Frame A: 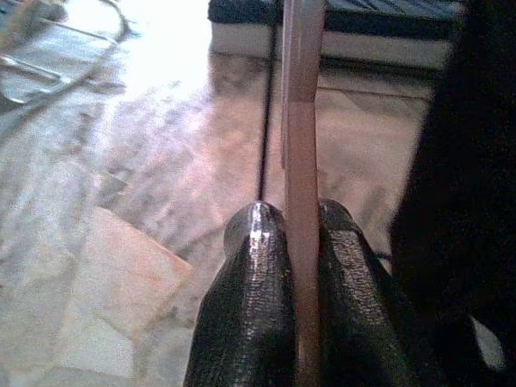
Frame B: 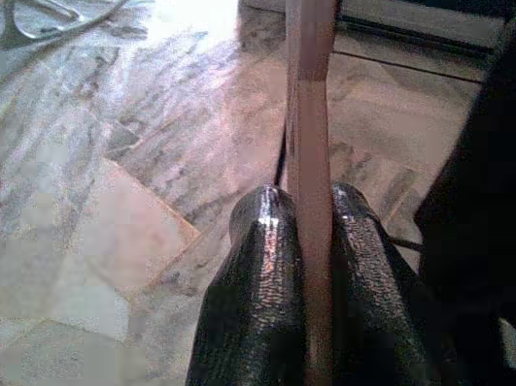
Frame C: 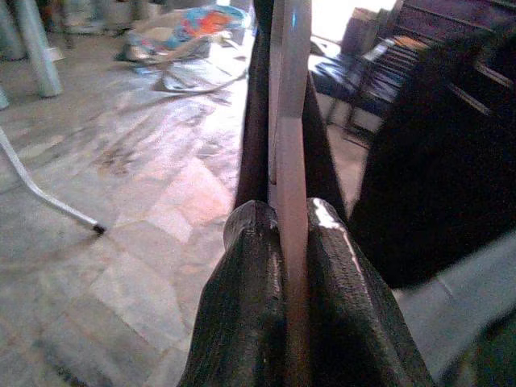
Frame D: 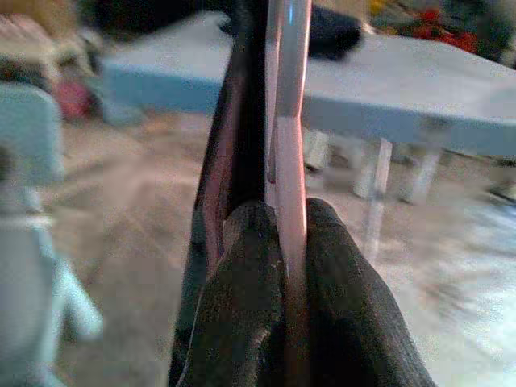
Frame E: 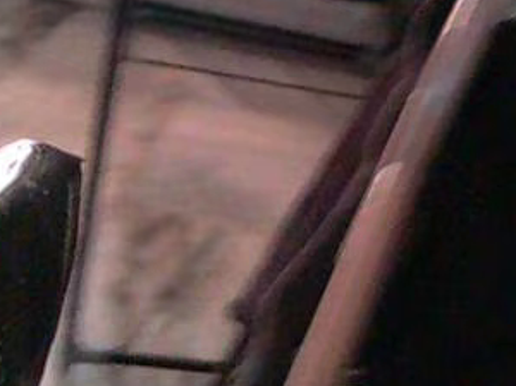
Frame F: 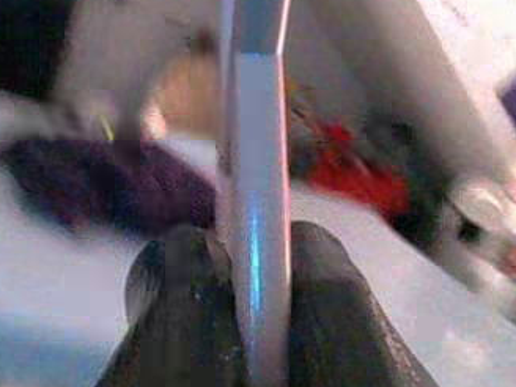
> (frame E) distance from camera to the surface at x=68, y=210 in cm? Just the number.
9.2
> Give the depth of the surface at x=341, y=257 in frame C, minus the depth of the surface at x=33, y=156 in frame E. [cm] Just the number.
-2.1
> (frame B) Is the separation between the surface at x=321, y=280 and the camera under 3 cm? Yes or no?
No.
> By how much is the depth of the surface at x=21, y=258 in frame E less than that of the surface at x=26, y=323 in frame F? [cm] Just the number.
29.8
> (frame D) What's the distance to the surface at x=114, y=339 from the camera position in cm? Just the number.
84.4
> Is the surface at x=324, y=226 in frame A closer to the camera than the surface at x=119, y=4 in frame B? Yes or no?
Yes.
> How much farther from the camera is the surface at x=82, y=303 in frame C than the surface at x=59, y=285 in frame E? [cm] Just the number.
72.9
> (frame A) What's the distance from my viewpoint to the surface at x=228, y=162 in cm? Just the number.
105.0
